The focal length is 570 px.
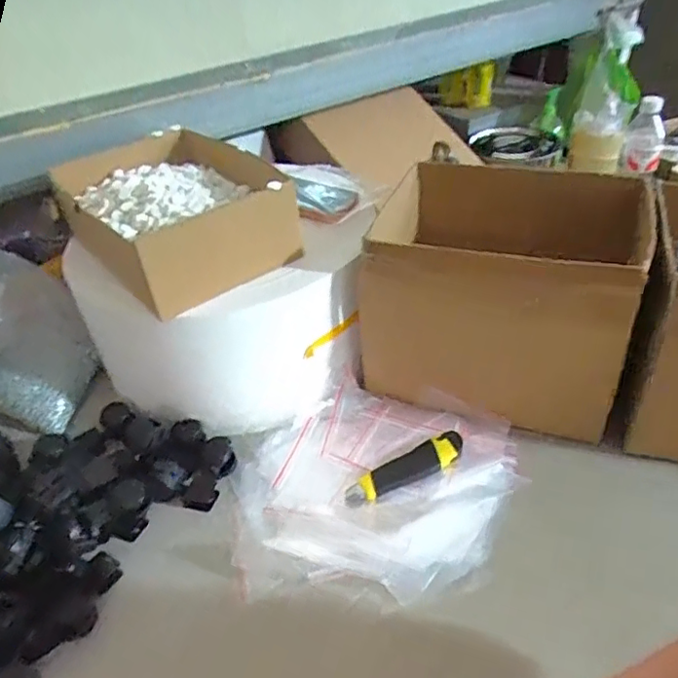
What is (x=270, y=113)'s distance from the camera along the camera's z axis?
3.400ft

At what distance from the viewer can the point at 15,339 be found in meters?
0.775

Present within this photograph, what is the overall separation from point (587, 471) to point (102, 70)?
1.372 meters

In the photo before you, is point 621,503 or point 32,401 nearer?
point 621,503

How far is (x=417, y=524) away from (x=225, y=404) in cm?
29.2

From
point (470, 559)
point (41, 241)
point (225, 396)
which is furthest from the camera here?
point (41, 241)

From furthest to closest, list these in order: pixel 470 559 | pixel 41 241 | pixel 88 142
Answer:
pixel 41 241, pixel 88 142, pixel 470 559

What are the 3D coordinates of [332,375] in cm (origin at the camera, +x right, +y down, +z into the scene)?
(-0.9, 5.0, 78.0)

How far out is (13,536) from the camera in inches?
22.55

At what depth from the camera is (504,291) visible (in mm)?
634

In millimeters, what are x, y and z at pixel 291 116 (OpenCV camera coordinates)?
(-88, -411, 1064)

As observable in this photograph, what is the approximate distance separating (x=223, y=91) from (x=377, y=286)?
0.507m

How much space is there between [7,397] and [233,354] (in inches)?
13.08

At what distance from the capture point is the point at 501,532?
2.015 feet

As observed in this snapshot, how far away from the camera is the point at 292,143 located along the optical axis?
1.093 metres

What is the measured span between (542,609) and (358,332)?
37.7 cm

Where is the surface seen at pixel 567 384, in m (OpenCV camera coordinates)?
(0.277, 0.055, 0.696)

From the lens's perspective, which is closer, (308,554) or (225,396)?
(308,554)

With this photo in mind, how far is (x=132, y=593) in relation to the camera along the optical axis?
0.609 metres

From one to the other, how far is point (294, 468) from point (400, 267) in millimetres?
275

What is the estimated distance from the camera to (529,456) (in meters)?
0.682

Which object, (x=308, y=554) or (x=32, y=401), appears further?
(x=32, y=401)

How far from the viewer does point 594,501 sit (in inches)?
24.88
